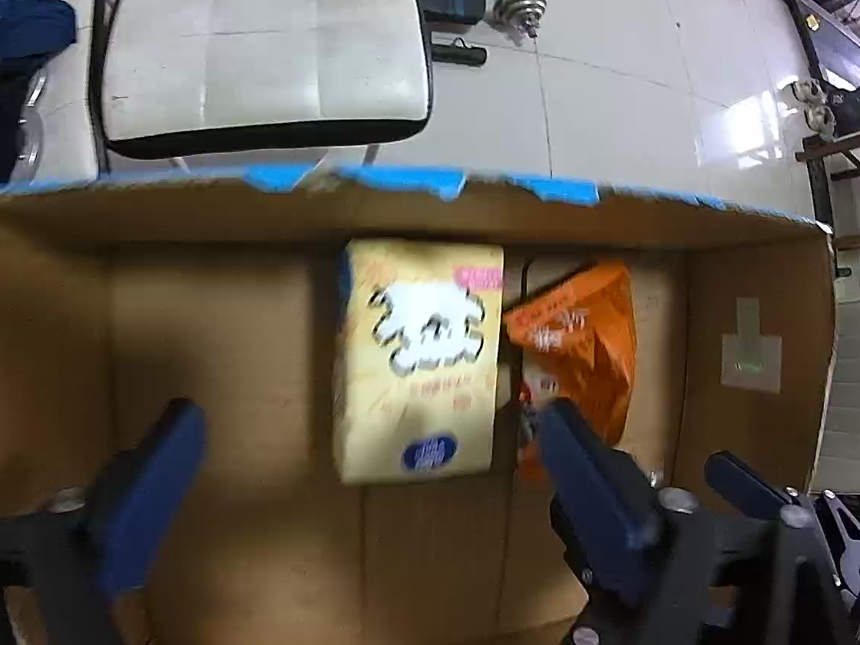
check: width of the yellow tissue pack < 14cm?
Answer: yep
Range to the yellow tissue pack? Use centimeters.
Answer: 17.3cm
